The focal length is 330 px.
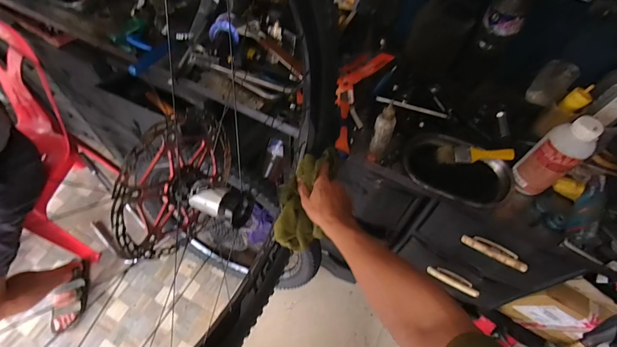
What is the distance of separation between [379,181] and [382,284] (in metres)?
0.32

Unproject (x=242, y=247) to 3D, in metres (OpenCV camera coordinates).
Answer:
(-0.227, 0.257, 1.130)

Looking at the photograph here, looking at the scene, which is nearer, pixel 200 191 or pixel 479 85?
pixel 200 191

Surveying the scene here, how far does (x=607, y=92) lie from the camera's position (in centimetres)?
70.9

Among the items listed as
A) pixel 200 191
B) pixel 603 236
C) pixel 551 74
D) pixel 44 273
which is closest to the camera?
pixel 200 191

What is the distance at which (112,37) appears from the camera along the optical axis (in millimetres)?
841

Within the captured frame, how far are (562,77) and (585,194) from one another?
0.918 ft

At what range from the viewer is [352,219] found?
57.7cm

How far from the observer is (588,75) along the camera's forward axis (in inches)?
28.55

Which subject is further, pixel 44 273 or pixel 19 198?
pixel 44 273

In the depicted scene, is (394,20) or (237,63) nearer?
(237,63)

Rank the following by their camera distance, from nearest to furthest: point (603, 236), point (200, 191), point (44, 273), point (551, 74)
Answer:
point (200, 191), point (603, 236), point (551, 74), point (44, 273)

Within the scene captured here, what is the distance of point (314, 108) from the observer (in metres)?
0.60

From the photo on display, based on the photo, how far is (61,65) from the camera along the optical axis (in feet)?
3.60

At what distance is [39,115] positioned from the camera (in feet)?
4.02

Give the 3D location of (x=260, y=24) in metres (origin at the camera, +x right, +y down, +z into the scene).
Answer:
(-0.110, -0.344, 0.755)

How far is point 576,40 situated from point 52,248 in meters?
1.95

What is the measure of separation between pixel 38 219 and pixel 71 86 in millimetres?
480

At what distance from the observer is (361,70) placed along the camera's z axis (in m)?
0.78

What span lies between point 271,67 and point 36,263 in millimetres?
1403

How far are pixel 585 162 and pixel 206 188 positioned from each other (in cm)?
78.2

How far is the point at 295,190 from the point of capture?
0.65 m

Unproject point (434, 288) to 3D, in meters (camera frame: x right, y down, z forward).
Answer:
(0.151, 0.137, 0.391)
